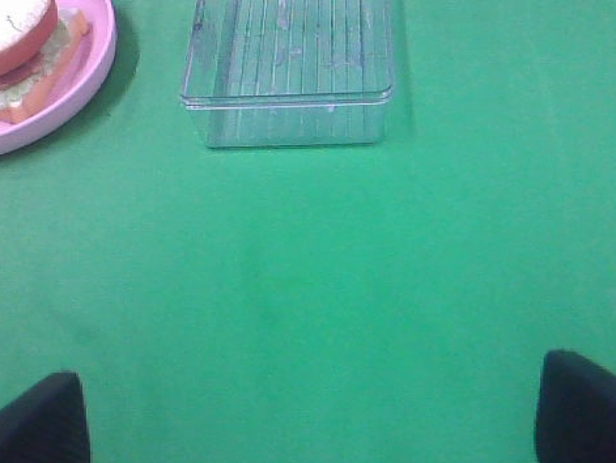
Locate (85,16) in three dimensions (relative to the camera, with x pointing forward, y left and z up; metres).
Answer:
(0.510, 0.172, 0.167)

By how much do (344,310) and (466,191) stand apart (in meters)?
0.113

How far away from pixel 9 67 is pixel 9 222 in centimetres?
10.9

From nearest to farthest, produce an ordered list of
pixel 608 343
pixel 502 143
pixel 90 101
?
pixel 608 343 → pixel 502 143 → pixel 90 101

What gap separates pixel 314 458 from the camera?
0.324m

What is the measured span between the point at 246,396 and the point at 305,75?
24.4 cm

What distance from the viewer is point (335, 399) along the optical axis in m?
0.340

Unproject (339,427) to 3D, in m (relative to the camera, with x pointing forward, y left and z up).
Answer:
(0.332, -0.016, -0.099)

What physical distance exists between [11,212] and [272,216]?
0.559 ft

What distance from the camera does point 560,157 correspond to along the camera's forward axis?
1.381 ft

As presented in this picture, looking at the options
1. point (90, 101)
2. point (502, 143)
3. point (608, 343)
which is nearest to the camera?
point (608, 343)

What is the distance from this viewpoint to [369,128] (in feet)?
1.381

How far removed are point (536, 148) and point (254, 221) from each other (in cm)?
18.8

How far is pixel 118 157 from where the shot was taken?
445 mm

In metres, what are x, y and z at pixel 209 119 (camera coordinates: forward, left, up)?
(0.418, 0.063, 0.071)

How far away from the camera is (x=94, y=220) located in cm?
41.6

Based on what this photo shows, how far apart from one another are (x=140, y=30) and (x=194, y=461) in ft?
1.126

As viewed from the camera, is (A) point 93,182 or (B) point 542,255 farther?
(A) point 93,182

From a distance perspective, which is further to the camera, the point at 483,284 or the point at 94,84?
the point at 94,84

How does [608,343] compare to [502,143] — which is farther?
[502,143]

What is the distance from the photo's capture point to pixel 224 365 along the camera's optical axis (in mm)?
355

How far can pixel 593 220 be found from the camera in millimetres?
392

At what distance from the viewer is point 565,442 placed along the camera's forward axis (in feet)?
0.360
